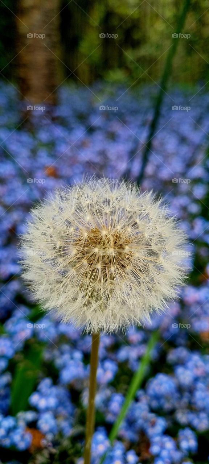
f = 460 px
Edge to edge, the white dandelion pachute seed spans five centimetres.
